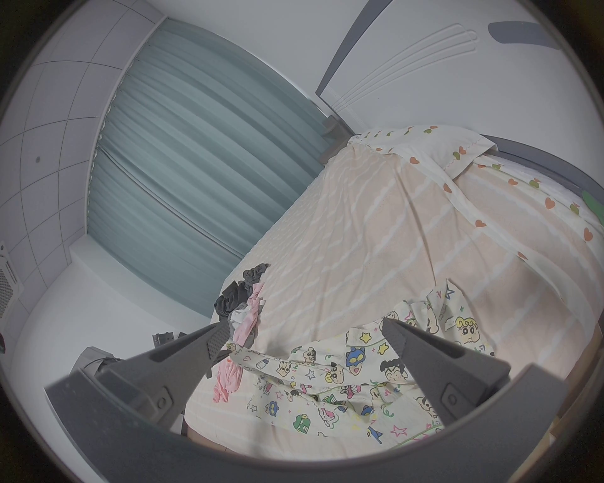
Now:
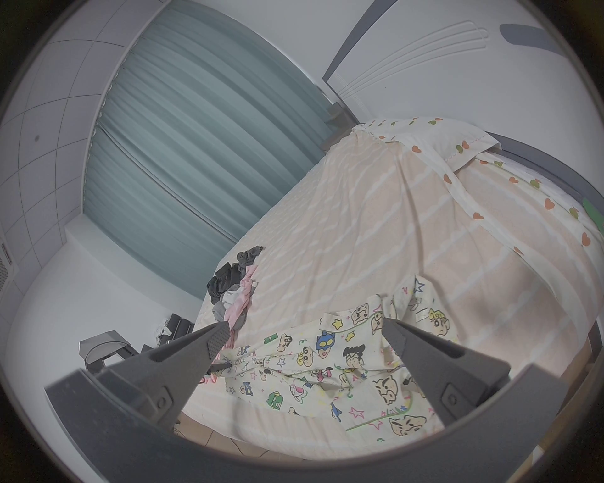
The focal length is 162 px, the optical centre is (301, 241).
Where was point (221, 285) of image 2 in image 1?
[228, 305]
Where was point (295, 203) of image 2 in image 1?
[298, 219]
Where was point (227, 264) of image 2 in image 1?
[234, 283]
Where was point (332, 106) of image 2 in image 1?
[327, 119]
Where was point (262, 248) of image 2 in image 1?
[268, 265]
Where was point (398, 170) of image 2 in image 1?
[398, 183]
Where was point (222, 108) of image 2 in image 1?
[220, 127]
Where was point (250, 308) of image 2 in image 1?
[259, 326]
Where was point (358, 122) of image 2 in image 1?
[353, 133]
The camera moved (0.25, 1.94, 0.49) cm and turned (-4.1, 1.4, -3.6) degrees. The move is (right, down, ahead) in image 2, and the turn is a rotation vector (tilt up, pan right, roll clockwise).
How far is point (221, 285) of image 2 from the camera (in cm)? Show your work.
In image 1: (228, 305)
Lens distortion: too large to triangulate
Estimated depth: about 80.1 cm
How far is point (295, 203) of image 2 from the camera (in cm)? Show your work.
In image 1: (298, 219)
Lens distortion: small
Without the rotation = (298, 219) rotated by (4.1, -1.4, 3.6) degrees = (296, 207)
Shift in y = 207 - 203 = 4 px, too small to triangulate
Estimated depth: about 97.8 cm
